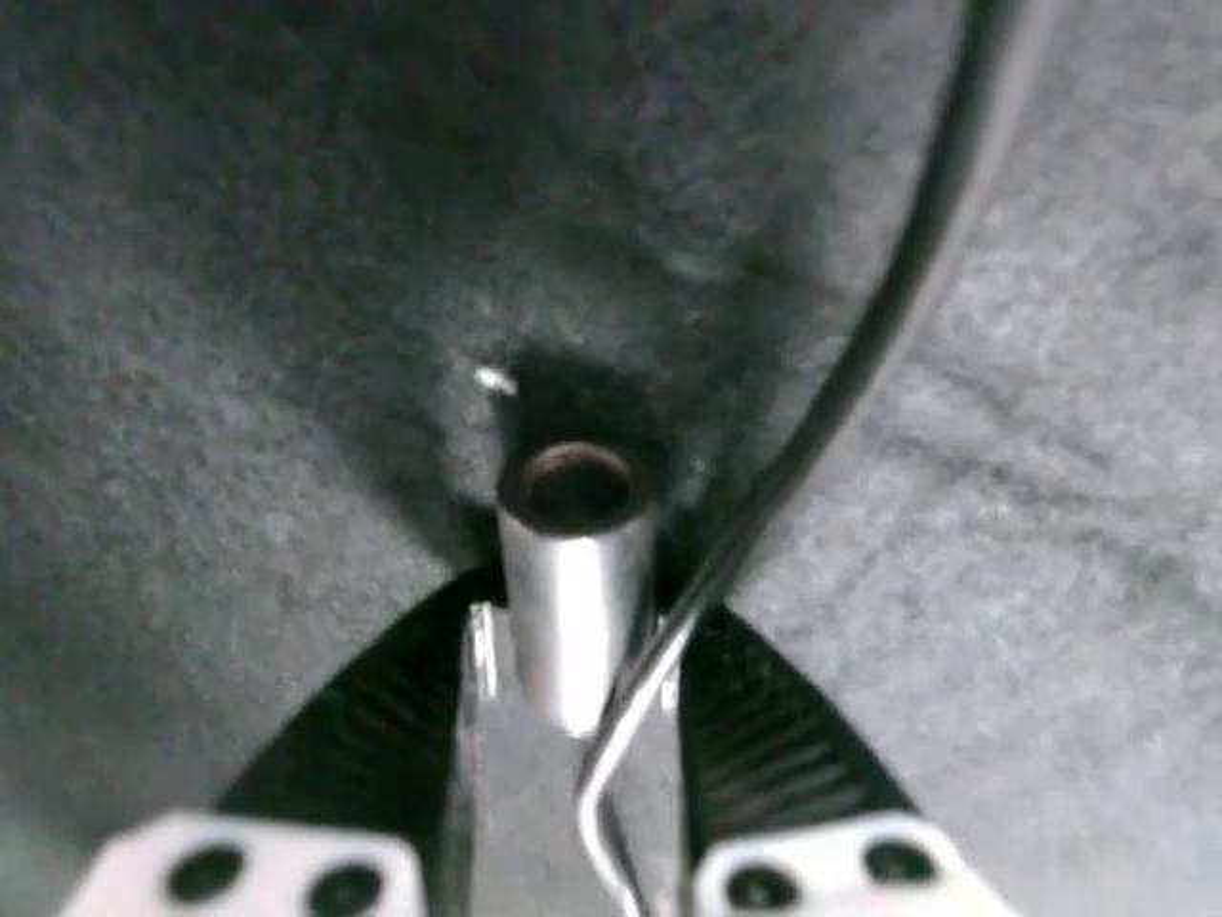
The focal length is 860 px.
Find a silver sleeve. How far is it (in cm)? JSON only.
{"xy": [568, 554], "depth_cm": 10.2}
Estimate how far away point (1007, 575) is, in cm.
11.8
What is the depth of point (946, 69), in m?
0.084
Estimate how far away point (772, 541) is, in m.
0.119
